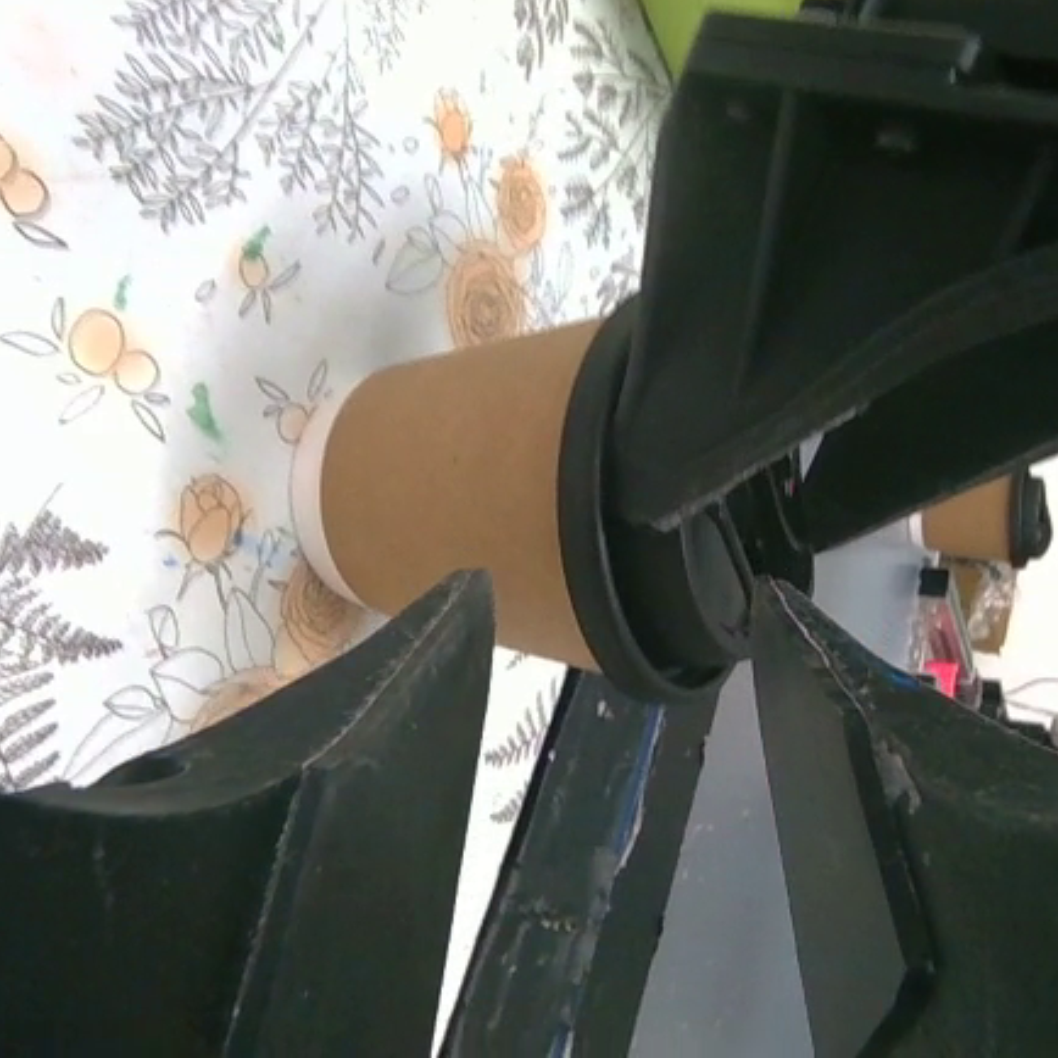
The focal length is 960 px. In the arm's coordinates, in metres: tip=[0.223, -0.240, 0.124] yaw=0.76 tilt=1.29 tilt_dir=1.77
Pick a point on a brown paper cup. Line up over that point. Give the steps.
Brown paper cup: at (422, 474)
Where the gripper would land: (169, 582)
Error right in the image ≈ 0.026 m
Error up in the image ≈ 0.023 m
Image right, in the arm's axes = (cos(yaw), sin(yaw)) = (cos(0.76), sin(0.76)) = (0.725, 0.689)
Image up, in the arm's axes = (-sin(yaw), cos(yaw)) = (-0.689, 0.725)
Move = error right × image right + error up × image up = 0.026 × (0.725, 0.689) + 0.023 × (-0.689, 0.725) = (0.003, 0.035) m
Goal = tip + move = (0.223, -0.240) + (0.003, 0.035) = (0.226, -0.205) m
Length of the move = √(0.003² + 0.035²) = 0.035 m
Lined up before the move (within 0.02 m)? 0.035 ≥ 0.02, so no
